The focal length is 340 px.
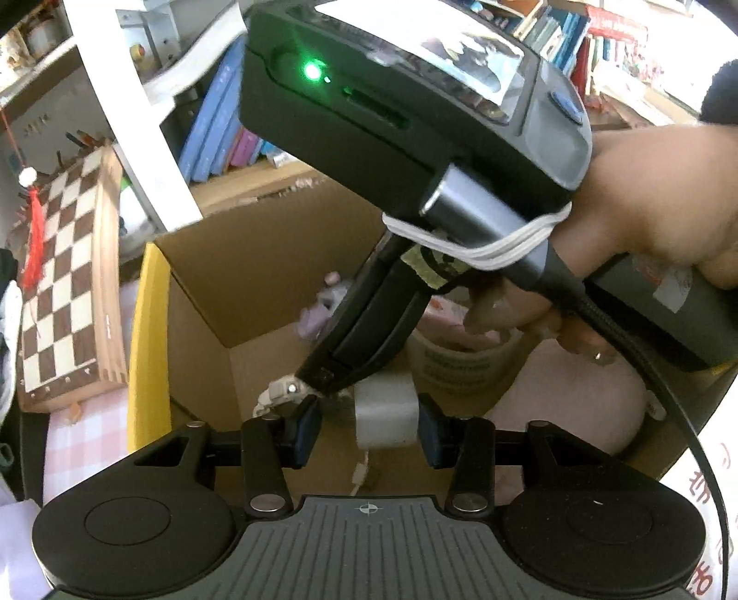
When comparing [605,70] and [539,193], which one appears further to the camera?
[605,70]

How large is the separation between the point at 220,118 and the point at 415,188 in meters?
0.39

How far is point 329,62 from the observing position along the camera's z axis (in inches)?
1.88

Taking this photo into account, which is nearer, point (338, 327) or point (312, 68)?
point (312, 68)

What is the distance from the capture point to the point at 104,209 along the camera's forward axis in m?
0.27

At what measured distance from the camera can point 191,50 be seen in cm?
22.6

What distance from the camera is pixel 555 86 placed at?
63 millimetres

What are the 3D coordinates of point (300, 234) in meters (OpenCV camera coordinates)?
(-0.045, -0.053, 0.212)

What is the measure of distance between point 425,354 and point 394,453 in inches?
2.58

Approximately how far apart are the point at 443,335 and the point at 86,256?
315 millimetres

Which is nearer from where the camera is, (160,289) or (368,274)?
(368,274)

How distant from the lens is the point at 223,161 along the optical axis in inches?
14.52

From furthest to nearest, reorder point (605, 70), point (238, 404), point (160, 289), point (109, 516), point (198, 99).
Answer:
point (605, 70)
point (198, 99)
point (238, 404)
point (160, 289)
point (109, 516)

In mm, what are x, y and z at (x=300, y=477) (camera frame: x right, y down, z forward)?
(-44, 99, 195)

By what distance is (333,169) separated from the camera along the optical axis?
0.07 meters

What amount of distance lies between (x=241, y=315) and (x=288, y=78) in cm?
21.0

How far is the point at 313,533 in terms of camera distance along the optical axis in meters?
0.05

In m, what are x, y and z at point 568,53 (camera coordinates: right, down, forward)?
(0.318, -0.426, 0.360)

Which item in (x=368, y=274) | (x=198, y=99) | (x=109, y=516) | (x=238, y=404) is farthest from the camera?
(x=198, y=99)

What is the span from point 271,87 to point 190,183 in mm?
412

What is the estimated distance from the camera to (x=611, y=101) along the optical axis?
0.34m

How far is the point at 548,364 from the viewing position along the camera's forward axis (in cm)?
15.2

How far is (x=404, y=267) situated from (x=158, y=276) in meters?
0.15
